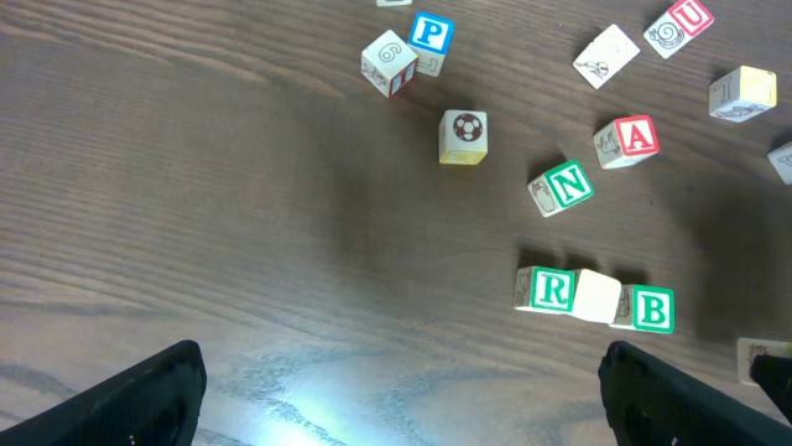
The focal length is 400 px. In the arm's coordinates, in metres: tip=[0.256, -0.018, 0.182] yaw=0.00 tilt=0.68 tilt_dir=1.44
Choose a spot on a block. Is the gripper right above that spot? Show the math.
Block: at (389, 60)
Spot straight below the gripper: (368, 329)
Error right in the picture ≈ 0.008 m
Error up in the picture ≈ 0.189 m
Picture right, in the arm's axes = (cos(yaw), sin(yaw)) = (cos(0.00), sin(0.00)) = (1.000, 0.000)
Picture up, in the arm's axes = (-sin(yaw), cos(yaw)) = (0.000, 1.000)
Move = error right · picture right + error up · picture up = 0.008 · (1.000, 0.000) + 0.189 · (0.000, 1.000) = (0.008, 0.189) m
New position = tip + move = (0.256, -0.018) + (0.008, 0.189) = (0.264, 0.171) m
Distance to move = √(0.008² + 0.189²) = 0.189 m
Lined up (within 0.02 m)? 0.189 ≥ 0.02, so no
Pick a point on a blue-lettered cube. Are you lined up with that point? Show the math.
Blue-lettered cube: at (433, 29)
Spot straight below the gripper: (368, 329)
Error right in the picture ≈ 0.041 m
Error up in the picture ≈ 0.217 m
Picture right, in the arm's axes = (cos(yaw), sin(yaw)) = (cos(0.00), sin(0.00)) = (1.000, 0.000)
Picture up, in the arm's axes = (-sin(yaw), cos(yaw)) = (0.000, 1.000)
Move = error right · picture right + error up · picture up = 0.041 · (1.000, 0.000) + 0.217 · (0.000, 1.000) = (0.041, 0.217) m
New position = tip + move = (0.256, -0.018) + (0.041, 0.217) = (0.297, 0.199) m
Distance to move = √(0.041² + 0.217²) = 0.221 m
Lined up (within 0.02 m)? 0.221 ≥ 0.02, so no
